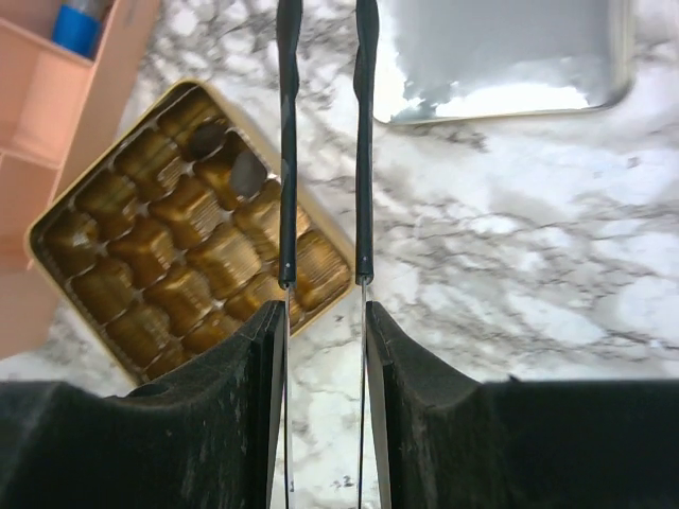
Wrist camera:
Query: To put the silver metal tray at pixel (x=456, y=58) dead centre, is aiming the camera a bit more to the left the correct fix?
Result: No
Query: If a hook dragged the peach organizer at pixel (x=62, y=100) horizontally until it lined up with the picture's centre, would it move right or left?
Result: Right
